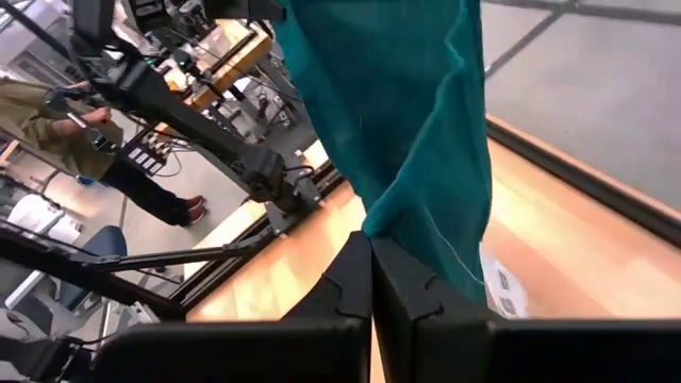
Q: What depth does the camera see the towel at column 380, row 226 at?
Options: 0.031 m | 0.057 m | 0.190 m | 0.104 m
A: 0.104 m
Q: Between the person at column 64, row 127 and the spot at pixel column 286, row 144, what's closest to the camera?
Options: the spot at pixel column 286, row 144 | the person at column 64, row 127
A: the person at column 64, row 127
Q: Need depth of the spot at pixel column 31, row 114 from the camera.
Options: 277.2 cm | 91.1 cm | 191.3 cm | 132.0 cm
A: 191.3 cm
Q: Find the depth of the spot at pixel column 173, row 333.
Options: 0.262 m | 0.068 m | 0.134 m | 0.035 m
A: 0.035 m
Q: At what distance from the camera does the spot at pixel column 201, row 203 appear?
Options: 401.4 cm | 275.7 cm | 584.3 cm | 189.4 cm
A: 275.7 cm
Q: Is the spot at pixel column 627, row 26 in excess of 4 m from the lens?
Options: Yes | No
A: No
